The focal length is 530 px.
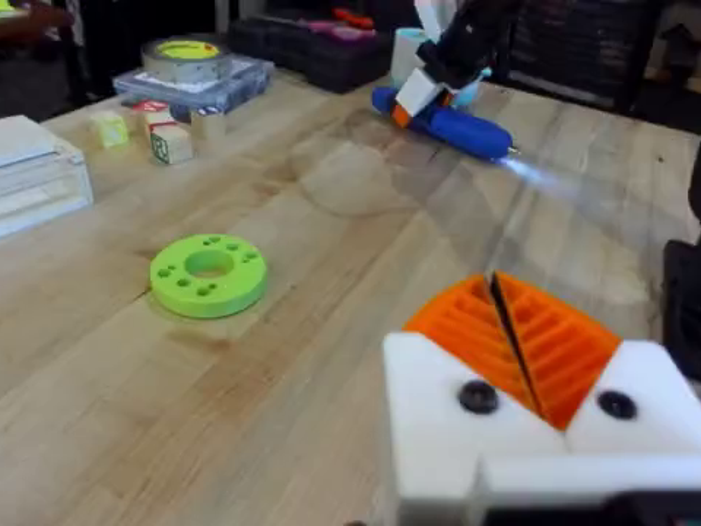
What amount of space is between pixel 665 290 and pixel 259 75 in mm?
582

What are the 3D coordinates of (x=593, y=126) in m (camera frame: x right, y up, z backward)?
(0.374, 0.210, -0.812)

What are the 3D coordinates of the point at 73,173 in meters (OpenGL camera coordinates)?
(-0.249, 0.081, -0.486)

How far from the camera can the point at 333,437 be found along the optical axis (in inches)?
12.93

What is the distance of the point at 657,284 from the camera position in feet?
1.612

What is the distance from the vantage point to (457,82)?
2.025 feet

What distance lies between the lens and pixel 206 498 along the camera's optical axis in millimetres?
290

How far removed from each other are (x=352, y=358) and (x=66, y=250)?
0.858 ft

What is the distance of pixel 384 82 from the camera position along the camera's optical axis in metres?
0.873

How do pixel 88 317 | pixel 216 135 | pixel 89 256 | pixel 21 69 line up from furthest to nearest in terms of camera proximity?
pixel 21 69, pixel 216 135, pixel 89 256, pixel 88 317

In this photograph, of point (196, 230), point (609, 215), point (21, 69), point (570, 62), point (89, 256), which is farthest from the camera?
point (21, 69)

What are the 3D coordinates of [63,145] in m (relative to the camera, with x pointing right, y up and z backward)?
(-0.260, 0.107, -0.490)

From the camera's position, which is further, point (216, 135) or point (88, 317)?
point (216, 135)

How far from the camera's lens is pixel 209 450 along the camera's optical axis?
1.029 feet

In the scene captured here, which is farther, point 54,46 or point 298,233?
point 54,46

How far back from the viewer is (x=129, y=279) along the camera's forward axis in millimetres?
429

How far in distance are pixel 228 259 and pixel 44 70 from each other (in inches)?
126.83

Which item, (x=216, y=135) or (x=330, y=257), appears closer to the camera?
(x=330, y=257)

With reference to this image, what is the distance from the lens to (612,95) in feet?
5.296

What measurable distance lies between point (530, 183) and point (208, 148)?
385mm

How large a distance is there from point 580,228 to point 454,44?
24.8 centimetres

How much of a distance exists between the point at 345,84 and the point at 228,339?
1.758ft

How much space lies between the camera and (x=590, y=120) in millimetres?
829
